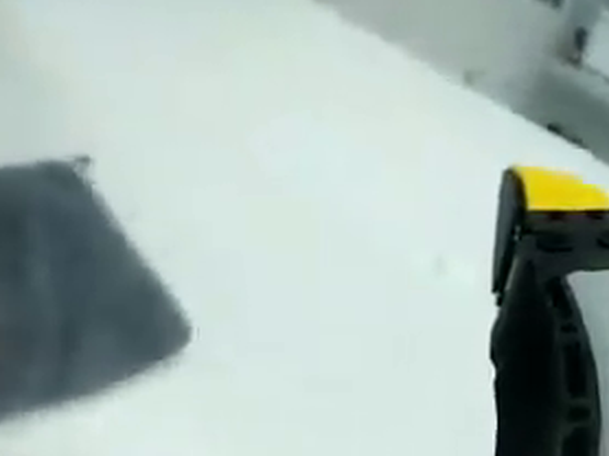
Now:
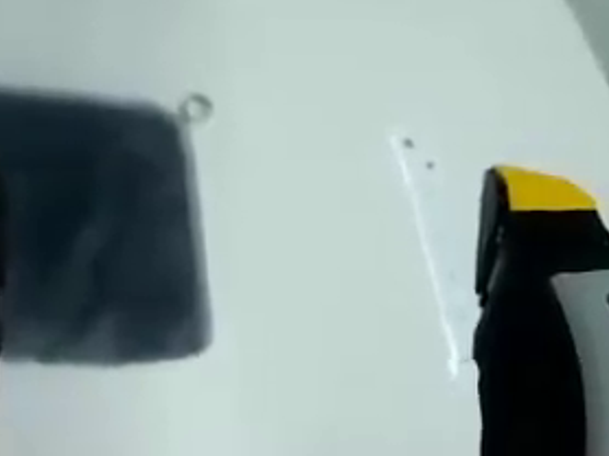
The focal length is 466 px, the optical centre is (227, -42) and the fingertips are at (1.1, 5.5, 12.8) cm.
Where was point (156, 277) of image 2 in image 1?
[126, 286]
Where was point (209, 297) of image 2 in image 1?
[177, 300]
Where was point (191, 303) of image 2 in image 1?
[165, 304]
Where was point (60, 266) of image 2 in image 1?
[25, 293]
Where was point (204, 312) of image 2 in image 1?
[178, 312]
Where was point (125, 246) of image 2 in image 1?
[82, 265]
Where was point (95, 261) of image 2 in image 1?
[56, 285]
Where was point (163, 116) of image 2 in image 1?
[65, 169]
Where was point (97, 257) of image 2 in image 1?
[56, 282]
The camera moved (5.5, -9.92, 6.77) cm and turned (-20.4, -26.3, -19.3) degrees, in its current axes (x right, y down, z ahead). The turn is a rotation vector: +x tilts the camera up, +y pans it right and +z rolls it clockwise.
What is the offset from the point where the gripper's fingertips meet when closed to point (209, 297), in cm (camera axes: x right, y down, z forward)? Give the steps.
Same point in image 1: (177, 300)
Lens distortion: too large to triangulate
Estimated depth ≈ 23.8 cm
Right of the camera ≈ -1.2 cm
Down from the camera ≈ 21.4 cm
From the fingertips = (right, down, depth) − fingertips = (-1.2, 21.4, 23.8) − (1.1, 5.5, 12.8) = (-2.3, 15.9, 11.0) cm
Between the fingers? no
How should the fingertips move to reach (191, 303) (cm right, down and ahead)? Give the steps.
Same point in image 1: (165, 304)
Lens distortion: too large to triangulate
Estimated depth ≈ 22.9 cm
Right of the camera ≈ -2.2 cm
Down from the camera ≈ 21.2 cm
From the fingertips = (right, down, depth) − fingertips = (-2.2, 21.2, 22.9) − (1.1, 5.5, 12.8) = (-3.3, 15.7, 10.1) cm
Between the fingers? no
